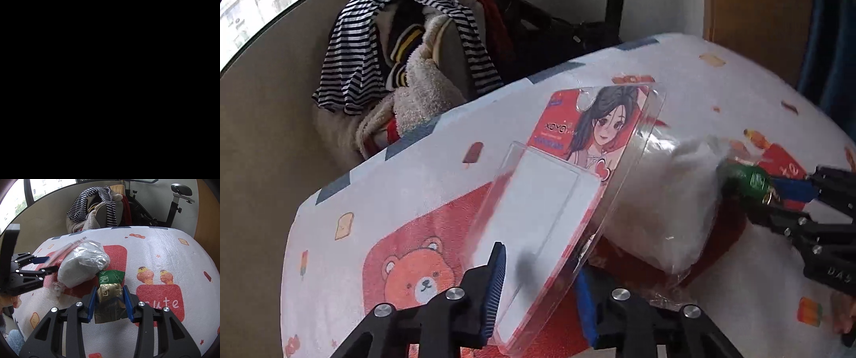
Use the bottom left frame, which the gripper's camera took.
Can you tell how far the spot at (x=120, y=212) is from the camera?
62.8 centimeters
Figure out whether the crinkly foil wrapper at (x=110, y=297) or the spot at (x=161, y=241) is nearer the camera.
the crinkly foil wrapper at (x=110, y=297)
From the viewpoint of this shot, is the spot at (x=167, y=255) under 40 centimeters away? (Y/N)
Y
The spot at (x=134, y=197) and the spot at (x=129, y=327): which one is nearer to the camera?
the spot at (x=129, y=327)
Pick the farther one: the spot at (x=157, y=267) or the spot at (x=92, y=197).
the spot at (x=92, y=197)
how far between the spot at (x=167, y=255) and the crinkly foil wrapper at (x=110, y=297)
18.9 centimeters
